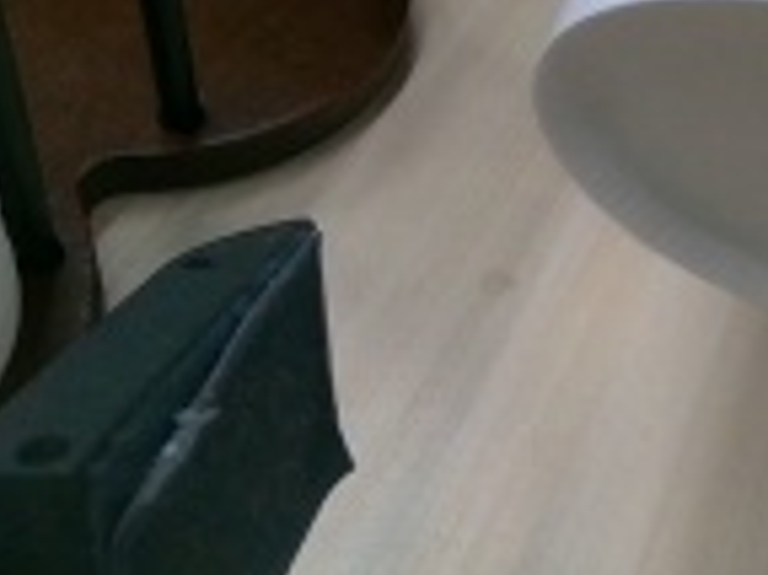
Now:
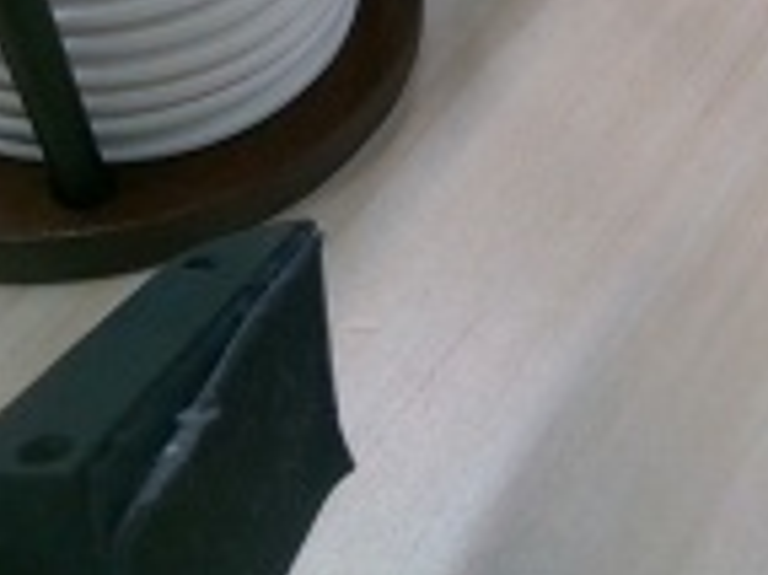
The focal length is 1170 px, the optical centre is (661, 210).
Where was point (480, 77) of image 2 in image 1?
hidden
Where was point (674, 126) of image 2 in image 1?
[376, 426]
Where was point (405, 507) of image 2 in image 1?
out of view
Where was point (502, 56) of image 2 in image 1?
hidden
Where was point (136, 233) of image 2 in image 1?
out of view
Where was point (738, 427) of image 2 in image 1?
out of view
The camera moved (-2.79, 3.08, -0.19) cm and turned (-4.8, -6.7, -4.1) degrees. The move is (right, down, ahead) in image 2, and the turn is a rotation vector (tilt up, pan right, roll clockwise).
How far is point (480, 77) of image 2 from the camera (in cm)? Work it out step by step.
Same point in image 1: hidden, so can't triangulate
Depth by eye: about 19.8 cm
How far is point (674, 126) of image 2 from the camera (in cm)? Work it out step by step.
Same point in image 1: (376, 426)
Lens distortion: small
Without the rotation = (376, 426) rotated by (4.8, 6.7, 4.1) degrees = (509, 307)
Shift in y = 307 - 126 = 181 px
Pixels from centre = 307 - 210 = 97 px
Depth = (focal length * move down - pixels from centre * move ahead) / shift = (1170 * 3.08 - 97 * (-0.19)) / 181 = (3603.6 - (-18.43)) / 181 = 3622.03 / 181 = 20.0 cm
